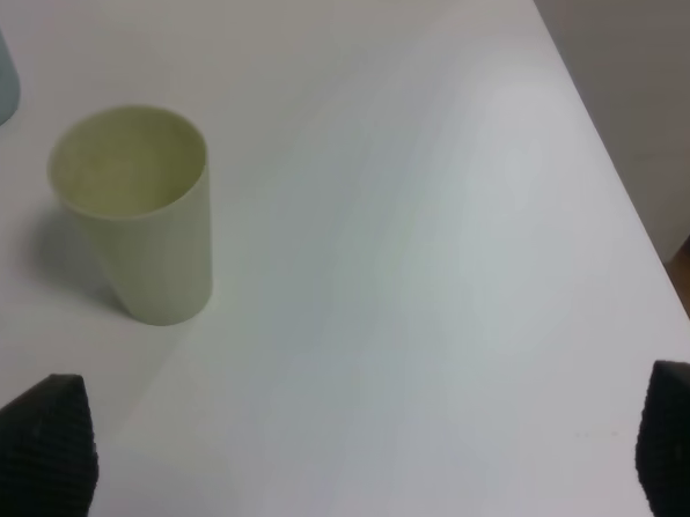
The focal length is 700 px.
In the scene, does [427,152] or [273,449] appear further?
[427,152]

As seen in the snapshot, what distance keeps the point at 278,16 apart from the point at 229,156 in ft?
0.543

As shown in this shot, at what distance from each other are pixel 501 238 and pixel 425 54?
0.192m

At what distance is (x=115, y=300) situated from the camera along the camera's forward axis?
39.9 cm

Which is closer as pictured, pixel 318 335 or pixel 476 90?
pixel 318 335

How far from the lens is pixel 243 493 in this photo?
339 mm

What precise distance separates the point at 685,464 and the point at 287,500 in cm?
26.9

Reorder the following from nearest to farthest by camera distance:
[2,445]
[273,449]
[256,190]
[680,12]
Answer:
1. [2,445]
2. [273,449]
3. [256,190]
4. [680,12]

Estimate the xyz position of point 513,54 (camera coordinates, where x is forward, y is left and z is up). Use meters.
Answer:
(0.577, -0.137, 0.166)

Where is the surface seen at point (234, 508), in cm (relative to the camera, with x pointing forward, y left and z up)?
(33.5, 5.2, -11.8)

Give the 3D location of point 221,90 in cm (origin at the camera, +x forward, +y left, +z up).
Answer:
(51.8, 9.0, 12.3)

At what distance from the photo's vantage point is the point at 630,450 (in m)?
0.111

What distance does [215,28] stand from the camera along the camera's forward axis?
563 mm

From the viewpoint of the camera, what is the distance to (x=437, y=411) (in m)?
0.374

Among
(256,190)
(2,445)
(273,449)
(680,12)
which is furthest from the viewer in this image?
(680,12)

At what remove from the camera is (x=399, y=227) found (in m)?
0.452

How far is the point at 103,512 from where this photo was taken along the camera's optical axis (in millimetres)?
114

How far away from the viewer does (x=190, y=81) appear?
52.1 centimetres

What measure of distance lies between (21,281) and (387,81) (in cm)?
29.6

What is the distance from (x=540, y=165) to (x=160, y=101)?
10.73 inches

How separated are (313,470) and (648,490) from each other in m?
0.261

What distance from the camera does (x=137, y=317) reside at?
0.388m

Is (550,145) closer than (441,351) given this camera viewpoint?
No
